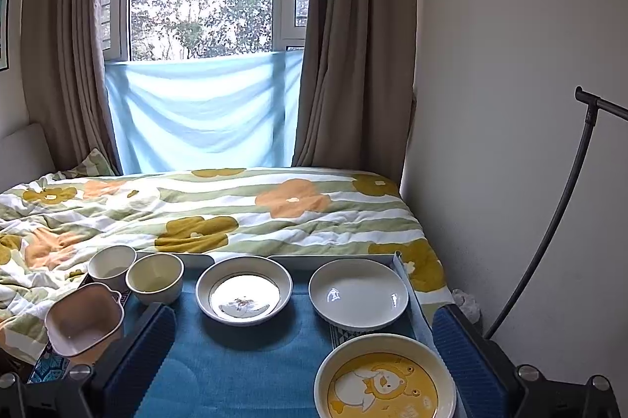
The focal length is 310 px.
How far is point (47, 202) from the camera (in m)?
1.100
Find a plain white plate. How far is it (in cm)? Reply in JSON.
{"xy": [358, 294], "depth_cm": 56.7}
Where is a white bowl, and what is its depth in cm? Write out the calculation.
Pixel: (245, 290)
Endpoints: (195, 291), (291, 291)
Apparent span = 291 − 195 = 96 px
True span ≈ 18.1 cm
Depth = focal length × true span / apparent span = 310 × 18.1 / 96 = 58.4 cm
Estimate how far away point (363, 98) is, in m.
1.537
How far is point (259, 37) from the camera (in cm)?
160.1
